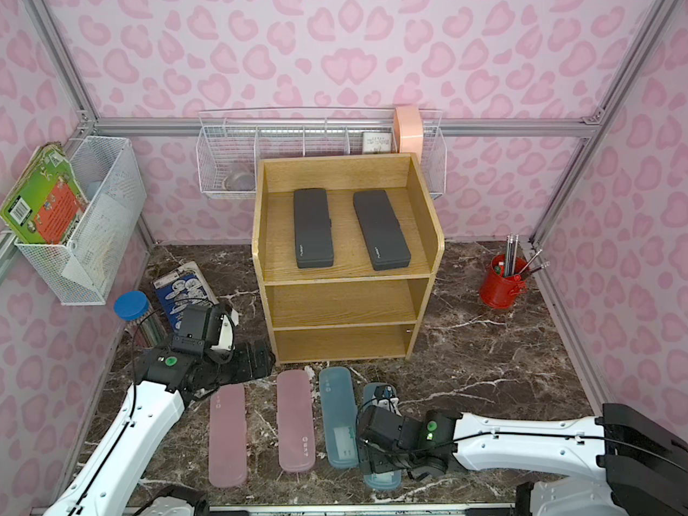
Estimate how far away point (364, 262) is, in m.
0.752
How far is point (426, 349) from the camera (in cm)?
99.8
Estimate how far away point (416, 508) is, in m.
0.782
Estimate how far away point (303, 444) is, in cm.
84.0
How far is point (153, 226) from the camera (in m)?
1.229
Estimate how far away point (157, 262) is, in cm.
119.5
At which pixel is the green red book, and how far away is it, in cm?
(45, 202), 73.3 cm
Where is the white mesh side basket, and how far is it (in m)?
(82, 269), 0.736 m
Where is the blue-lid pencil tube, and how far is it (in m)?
(144, 328), 0.875 m
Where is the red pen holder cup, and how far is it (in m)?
(503, 282), 1.027 m
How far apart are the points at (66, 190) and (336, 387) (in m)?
0.690
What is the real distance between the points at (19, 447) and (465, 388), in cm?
91.3
